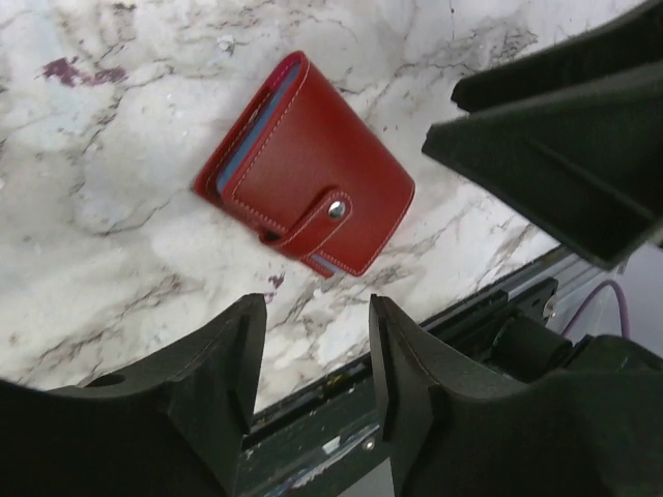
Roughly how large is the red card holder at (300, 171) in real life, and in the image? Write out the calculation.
Real size ≈ 7.7 cm
Opposite edges: (264, 244), (359, 118)
Size in pixels = √((359 - 264)² + (244 - 118)²) = 158 px
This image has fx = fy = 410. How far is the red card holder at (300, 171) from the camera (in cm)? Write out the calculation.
Depth = focal length × real size / size in pixels = 410 × 7.7 / 158 = 20.0 cm
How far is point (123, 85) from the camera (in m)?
0.151
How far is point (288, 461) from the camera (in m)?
0.309
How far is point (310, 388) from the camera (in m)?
0.289
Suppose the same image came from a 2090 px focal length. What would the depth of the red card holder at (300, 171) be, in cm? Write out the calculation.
Depth = focal length × real size / size in pixels = 2090 × 7.7 / 158 = 101.9 cm
